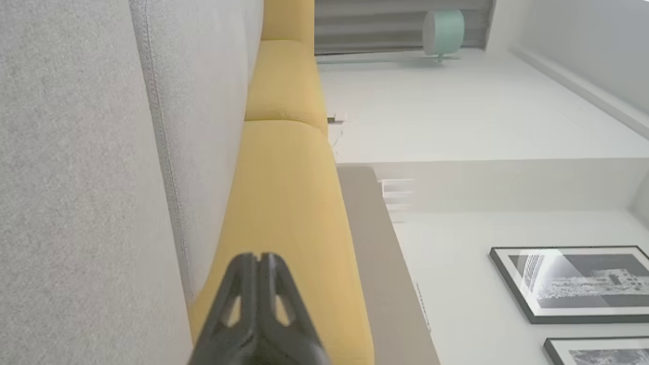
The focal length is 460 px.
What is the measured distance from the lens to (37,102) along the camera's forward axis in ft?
0.69

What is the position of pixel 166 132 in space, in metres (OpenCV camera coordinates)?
(-0.218, -0.070, 0.617)

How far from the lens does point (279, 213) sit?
116.6cm

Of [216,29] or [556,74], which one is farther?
[556,74]

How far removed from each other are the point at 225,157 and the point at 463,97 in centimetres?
231.9

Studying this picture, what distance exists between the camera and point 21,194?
0.630 feet

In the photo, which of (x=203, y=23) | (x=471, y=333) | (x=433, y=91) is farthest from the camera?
(x=433, y=91)

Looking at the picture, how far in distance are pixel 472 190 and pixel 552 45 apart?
181.7 cm

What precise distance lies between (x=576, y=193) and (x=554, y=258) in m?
0.49

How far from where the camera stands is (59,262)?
218mm

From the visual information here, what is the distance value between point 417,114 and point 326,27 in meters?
1.45

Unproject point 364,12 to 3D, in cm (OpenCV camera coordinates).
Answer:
(28.9, -130.6, 374.3)

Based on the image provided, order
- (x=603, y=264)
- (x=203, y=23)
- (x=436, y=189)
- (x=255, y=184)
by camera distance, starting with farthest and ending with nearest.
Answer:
(x=436, y=189)
(x=603, y=264)
(x=255, y=184)
(x=203, y=23)

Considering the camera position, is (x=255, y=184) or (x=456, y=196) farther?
(x=456, y=196)

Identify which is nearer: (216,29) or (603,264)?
(216,29)

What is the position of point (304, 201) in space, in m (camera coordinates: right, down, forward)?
(-0.055, 0.052, 1.228)

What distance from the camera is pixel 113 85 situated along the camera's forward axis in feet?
1.03

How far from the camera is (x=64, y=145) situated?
23.3 centimetres

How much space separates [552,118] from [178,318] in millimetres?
2636

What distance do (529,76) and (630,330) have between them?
6.874ft

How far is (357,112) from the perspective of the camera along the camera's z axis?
271.8 cm

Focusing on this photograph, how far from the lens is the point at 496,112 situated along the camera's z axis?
2.74m

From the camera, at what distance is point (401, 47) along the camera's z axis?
3.91 metres
